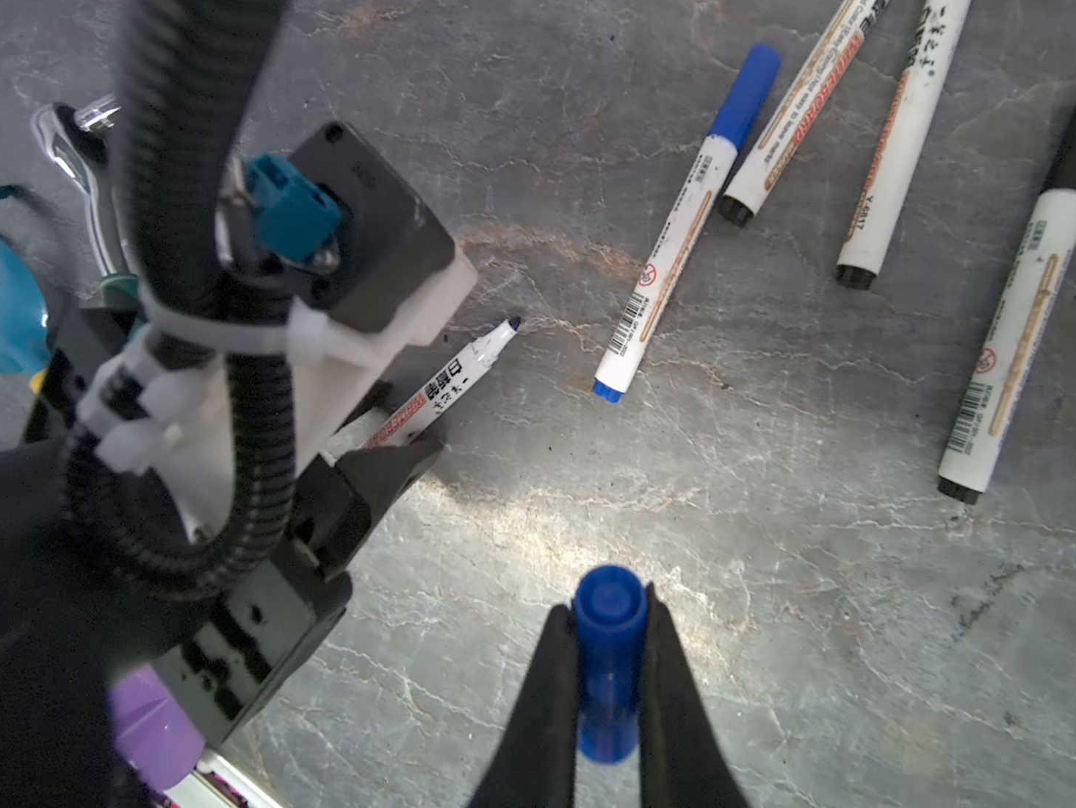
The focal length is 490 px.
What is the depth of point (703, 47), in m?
0.197
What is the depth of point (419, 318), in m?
0.124
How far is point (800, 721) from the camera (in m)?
0.193
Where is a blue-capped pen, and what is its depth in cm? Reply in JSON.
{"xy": [677, 246], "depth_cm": 18.7}
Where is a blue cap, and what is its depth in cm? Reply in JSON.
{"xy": [607, 667], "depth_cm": 8.2}
